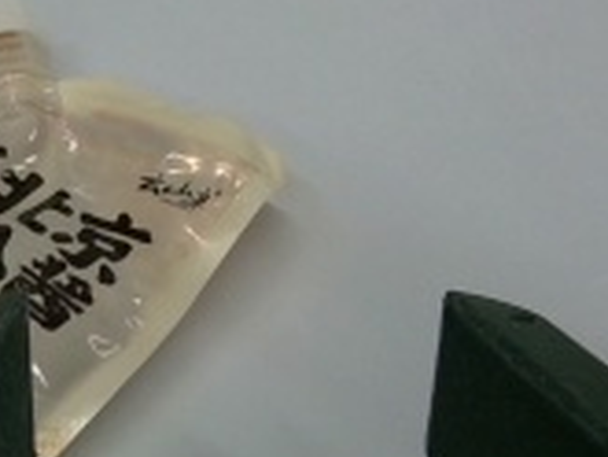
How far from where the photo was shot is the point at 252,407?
15.1 cm

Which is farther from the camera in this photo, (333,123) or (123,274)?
(333,123)

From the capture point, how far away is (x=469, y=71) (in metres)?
0.230

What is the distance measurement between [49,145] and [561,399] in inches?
5.30

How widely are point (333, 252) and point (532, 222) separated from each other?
4.7 centimetres

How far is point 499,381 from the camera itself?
89 millimetres

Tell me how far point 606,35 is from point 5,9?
0.172 metres

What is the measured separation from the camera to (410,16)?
0.805 feet

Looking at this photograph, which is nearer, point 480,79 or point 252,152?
point 252,152

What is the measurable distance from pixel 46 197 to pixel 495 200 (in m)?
0.103

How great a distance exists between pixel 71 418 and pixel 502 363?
0.269 ft

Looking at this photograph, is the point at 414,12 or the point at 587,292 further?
the point at 414,12

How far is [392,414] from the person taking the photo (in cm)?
15.5

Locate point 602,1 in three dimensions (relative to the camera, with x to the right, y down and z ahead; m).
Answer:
(0.086, -0.066, 0.261)

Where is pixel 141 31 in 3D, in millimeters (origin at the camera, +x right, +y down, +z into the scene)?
(-47, -56, 228)

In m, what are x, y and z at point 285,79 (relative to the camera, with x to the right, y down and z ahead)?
(-0.006, -0.039, 0.219)

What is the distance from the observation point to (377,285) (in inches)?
6.92

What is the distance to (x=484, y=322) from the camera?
0.310ft

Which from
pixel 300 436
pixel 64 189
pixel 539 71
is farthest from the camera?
pixel 539 71

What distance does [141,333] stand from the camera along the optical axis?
15.2 cm

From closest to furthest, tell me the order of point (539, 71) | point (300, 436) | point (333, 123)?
1. point (300, 436)
2. point (333, 123)
3. point (539, 71)

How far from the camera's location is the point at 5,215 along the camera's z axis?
16.1 centimetres

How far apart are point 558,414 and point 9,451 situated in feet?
0.185
